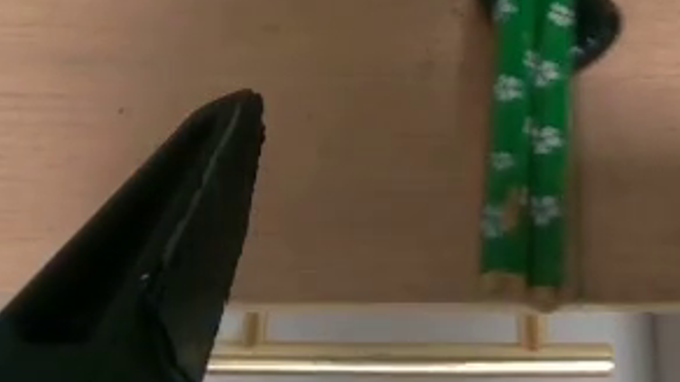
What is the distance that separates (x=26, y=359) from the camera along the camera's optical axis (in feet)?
0.283

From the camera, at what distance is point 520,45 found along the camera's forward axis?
16.1cm

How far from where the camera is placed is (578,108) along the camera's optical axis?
6.85 inches

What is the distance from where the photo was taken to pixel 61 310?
0.309 feet

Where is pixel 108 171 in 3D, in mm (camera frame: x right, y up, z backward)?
(-50, 5, -182)

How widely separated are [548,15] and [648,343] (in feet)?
1.441

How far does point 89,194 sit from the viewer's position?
0.181 m

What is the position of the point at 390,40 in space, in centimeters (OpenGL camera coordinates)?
(1.2, 3.7, -18.5)

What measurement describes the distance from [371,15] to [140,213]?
101 millimetres

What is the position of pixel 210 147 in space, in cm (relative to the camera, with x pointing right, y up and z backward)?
(-1.8, 0.7, -11.6)

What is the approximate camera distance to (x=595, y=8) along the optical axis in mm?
168

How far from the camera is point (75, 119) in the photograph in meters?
0.189

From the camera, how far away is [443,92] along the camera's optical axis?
0.591ft

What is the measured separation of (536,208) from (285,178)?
58 millimetres

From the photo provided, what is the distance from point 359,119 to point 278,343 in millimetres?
136

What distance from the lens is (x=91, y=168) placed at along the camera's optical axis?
0.184m
